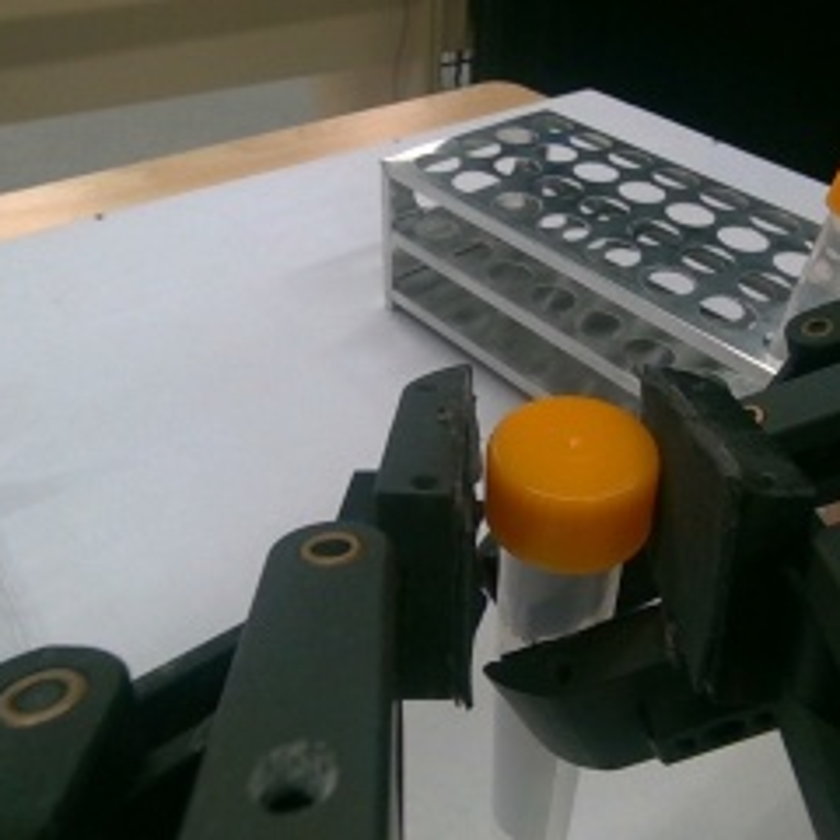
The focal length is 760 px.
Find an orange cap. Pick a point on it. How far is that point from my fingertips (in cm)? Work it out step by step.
Where the fingertips would meet: at (547, 433), depth ≈ 11.2 cm
Orange cap: at (568, 453), depth ≈ 9.1 cm
Ahead = object depth - fingertip depth = 9.1 - 11.2 = -2.1 cm
Right of the fingertips ≈ 0.1 cm
Down from the fingertips ≈ 0.2 cm
Distance = √(ahead² + right² + down²) = √((-2.1)² + 0.1² + 0.2²) = 2.1 cm
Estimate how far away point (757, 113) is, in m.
1.061
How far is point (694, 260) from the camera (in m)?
0.266
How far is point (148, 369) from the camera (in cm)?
31.4
